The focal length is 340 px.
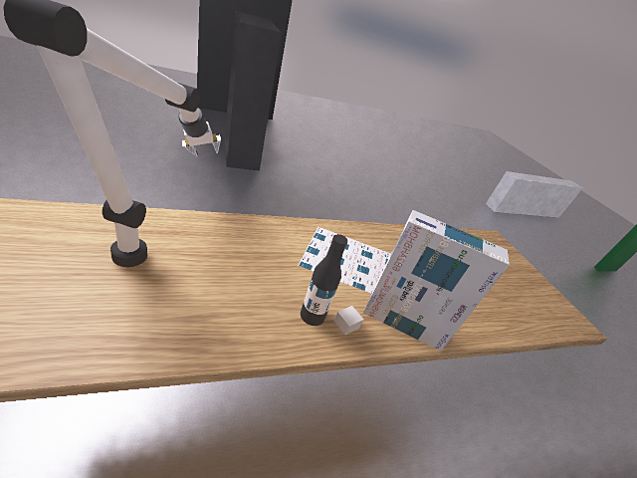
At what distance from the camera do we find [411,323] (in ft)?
2.59

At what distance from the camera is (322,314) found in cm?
74.5

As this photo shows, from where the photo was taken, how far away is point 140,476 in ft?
3.37

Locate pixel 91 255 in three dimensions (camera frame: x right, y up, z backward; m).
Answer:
(-0.517, -0.037, -0.764)

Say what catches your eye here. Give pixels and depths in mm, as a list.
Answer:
- box (434,280): 710 mm
- block (348,320): 760 mm
- bottle (323,283): 684 mm

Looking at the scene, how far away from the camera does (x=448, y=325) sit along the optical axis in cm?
75.2

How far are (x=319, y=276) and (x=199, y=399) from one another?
2.888 feet

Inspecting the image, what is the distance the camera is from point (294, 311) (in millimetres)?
783

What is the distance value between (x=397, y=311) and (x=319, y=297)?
0.671 ft

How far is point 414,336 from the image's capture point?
2.641ft

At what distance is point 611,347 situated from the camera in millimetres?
2080

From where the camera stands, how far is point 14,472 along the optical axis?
0.96 meters

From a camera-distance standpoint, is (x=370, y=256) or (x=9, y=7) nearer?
(x=9, y=7)

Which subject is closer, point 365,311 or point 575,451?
point 365,311

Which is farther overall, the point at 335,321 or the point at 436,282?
the point at 335,321

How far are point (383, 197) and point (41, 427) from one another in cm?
253.7

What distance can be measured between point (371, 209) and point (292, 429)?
71.34 inches

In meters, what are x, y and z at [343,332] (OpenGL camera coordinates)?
(0.058, -0.213, -0.767)
